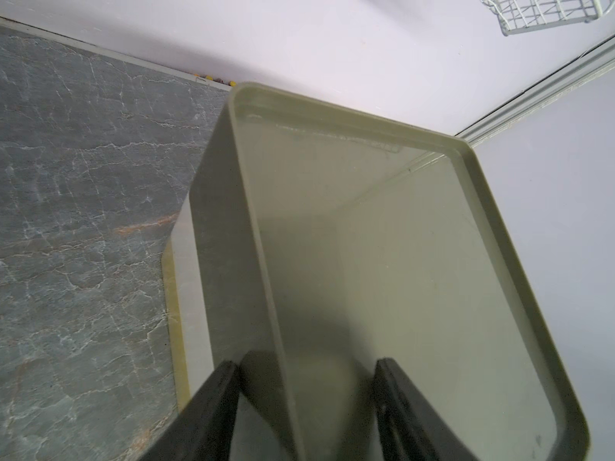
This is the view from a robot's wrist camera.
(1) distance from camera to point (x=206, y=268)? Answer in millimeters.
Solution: Roughly 109 mm from the viewpoint.
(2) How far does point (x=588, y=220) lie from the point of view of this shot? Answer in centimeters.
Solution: Roughly 54.1 cm from the viewpoint.
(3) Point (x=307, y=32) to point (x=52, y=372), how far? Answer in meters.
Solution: Roughly 0.430 m in a straight line.
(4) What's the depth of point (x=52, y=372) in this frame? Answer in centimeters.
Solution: Roughly 18.8 cm from the viewpoint.
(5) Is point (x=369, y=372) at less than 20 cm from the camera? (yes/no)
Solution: yes
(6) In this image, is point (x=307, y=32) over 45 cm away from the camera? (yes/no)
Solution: no
